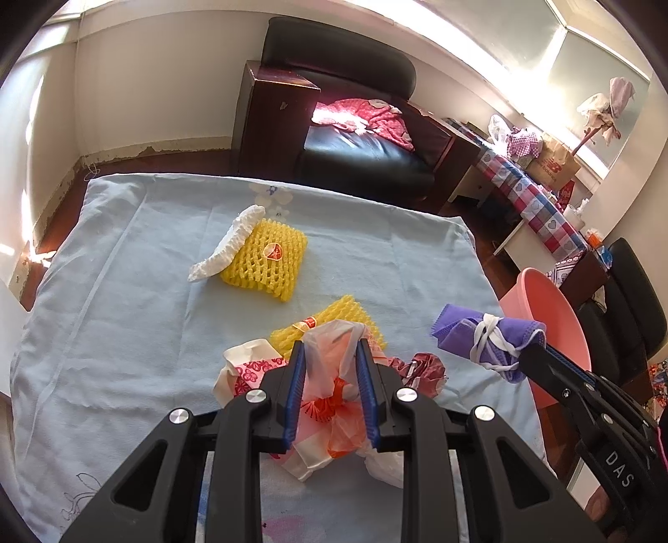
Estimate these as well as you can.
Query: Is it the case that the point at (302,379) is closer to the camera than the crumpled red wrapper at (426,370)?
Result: yes
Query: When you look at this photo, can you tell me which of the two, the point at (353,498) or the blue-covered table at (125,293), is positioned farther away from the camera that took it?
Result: blue-covered table at (125,293)
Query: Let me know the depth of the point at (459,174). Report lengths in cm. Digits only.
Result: 91.7
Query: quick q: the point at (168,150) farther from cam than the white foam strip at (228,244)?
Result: yes
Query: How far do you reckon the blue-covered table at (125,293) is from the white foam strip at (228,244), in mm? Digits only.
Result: 100
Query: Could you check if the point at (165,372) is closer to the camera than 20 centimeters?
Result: yes
